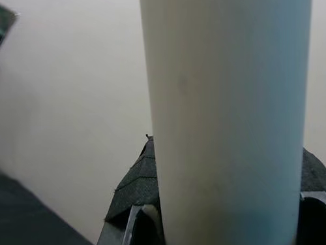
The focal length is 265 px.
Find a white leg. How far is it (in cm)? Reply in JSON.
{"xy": [224, 96], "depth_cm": 5.5}
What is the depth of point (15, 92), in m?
0.791
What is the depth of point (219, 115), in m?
0.055
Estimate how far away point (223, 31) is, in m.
0.052
